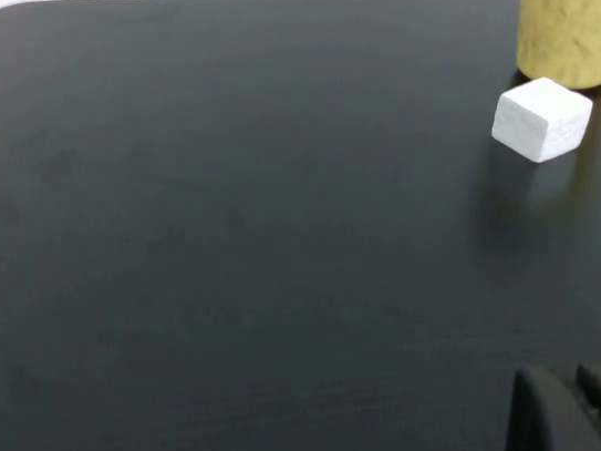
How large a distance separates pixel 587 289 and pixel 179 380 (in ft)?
0.580

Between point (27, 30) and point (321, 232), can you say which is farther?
point (27, 30)

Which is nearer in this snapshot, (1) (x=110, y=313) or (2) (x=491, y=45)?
(1) (x=110, y=313)

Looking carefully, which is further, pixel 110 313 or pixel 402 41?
pixel 402 41

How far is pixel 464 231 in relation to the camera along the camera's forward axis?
325 mm

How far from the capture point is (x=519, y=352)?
0.857 feet

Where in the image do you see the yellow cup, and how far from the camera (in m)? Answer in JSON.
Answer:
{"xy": [574, 27], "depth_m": 0.413}

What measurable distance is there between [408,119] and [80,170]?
0.195 meters

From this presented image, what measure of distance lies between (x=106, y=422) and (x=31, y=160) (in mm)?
190

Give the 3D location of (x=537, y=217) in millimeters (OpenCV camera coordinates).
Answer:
(118, -4, 334)

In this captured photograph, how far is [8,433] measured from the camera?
230mm

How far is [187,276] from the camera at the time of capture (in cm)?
29.6

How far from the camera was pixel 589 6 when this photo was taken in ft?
1.317

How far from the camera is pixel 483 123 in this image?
0.412 m

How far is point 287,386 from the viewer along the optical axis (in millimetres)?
247

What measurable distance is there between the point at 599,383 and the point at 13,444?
0.194 meters

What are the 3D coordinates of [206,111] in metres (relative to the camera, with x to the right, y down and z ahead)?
(-0.058, -0.071, 0.421)

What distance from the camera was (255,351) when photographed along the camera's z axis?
0.261 m
